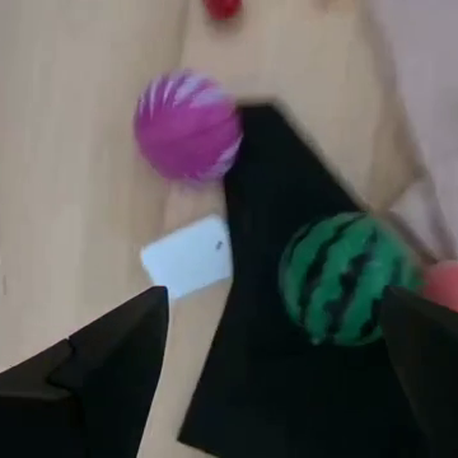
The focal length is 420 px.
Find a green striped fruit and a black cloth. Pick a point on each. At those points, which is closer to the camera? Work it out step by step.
Green striped fruit: at (345, 256), depth ≈ 17.6 cm
Black cloth: at (294, 398), depth ≈ 23.1 cm
Comparison: 17.6 < 23.1
Closer: green striped fruit
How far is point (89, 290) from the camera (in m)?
0.238
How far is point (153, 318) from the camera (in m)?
0.090
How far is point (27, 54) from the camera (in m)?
0.238
